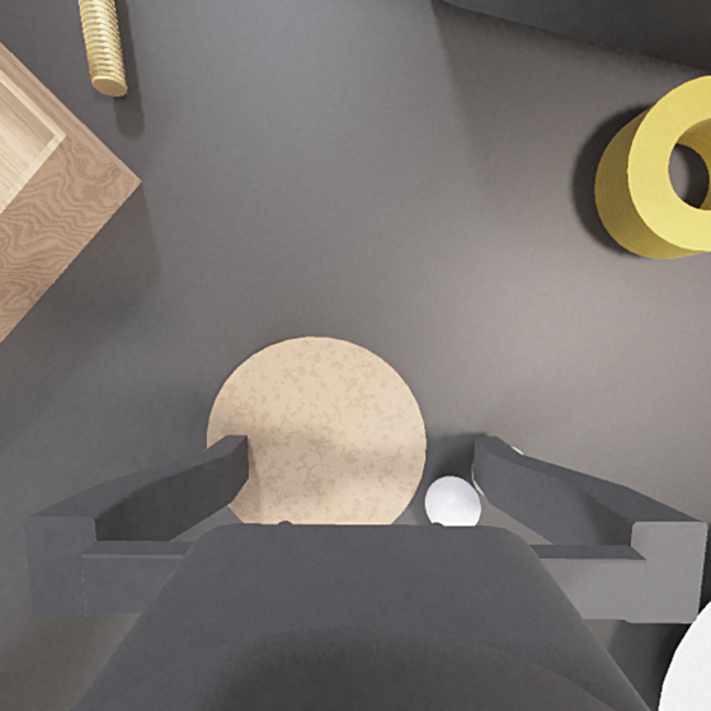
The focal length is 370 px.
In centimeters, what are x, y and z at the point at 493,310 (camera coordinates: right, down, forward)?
(5.9, -1.9, 15.6)

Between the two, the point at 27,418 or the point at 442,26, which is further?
the point at 27,418

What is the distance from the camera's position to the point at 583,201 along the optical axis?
15.1cm

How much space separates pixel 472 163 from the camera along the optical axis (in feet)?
0.493

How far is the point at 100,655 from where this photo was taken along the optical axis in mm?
176

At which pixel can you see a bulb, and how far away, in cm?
[452,502], 14.3 cm

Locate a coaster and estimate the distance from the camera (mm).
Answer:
[321,434], 159 mm

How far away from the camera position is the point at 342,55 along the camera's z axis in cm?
14.7

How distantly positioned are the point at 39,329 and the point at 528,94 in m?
0.229

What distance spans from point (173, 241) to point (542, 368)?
0.550 ft

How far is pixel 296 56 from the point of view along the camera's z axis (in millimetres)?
148

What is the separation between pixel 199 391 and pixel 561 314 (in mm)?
160

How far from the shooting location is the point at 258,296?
15.8 cm

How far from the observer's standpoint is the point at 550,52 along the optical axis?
14.5cm

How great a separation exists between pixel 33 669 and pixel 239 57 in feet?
0.972

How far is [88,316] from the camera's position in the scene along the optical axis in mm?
160

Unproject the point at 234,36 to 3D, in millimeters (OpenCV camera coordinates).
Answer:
(-49, -129, 148)
